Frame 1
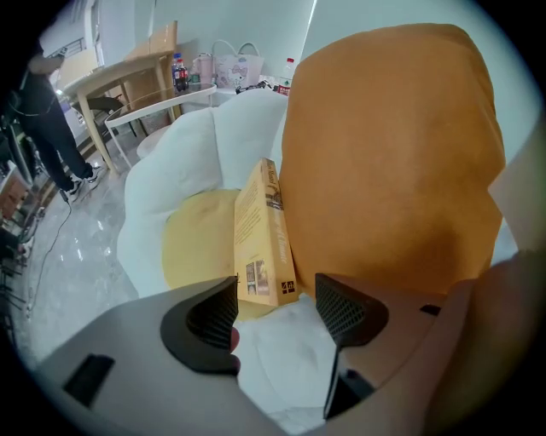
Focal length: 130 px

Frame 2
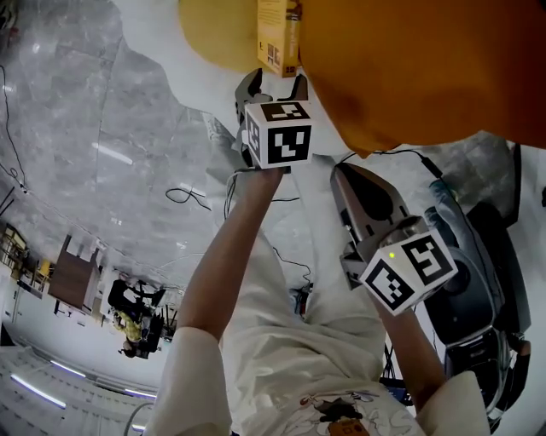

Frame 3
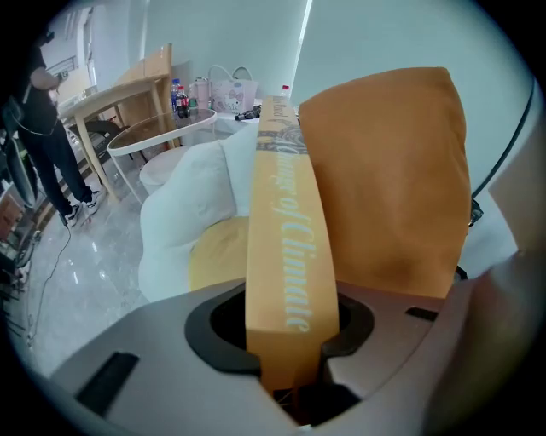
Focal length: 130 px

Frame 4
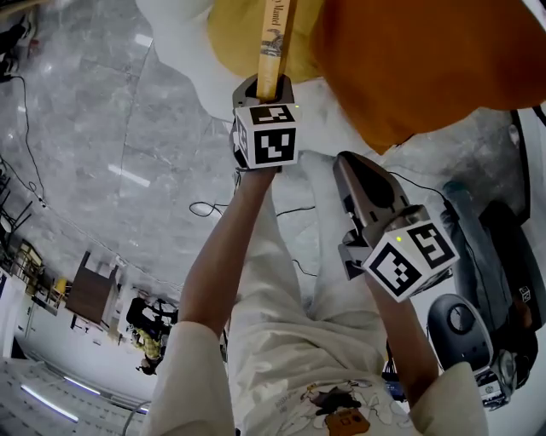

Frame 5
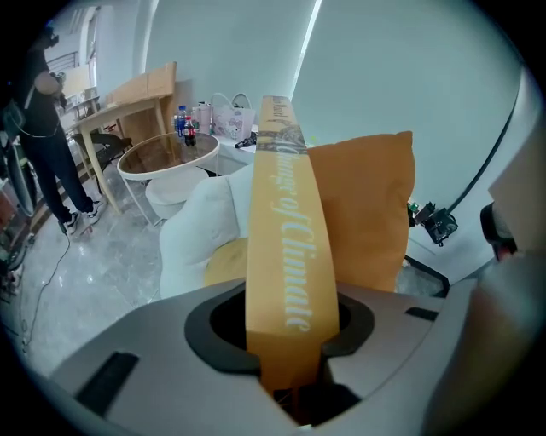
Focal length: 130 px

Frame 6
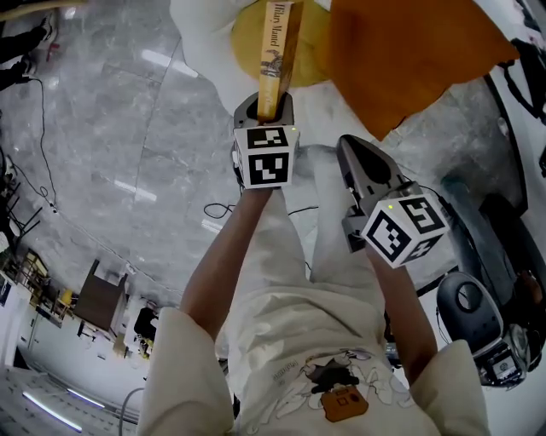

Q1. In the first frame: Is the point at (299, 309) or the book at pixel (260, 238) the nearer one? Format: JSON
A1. {"result": "book at pixel (260, 238)"}

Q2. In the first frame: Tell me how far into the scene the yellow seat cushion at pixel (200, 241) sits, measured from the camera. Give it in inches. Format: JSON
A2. {"result_in": 11.1}

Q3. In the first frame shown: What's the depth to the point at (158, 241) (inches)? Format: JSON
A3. {"result_in": 10.7}

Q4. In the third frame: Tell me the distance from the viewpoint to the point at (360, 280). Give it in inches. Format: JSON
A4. {"result_in": 6.5}

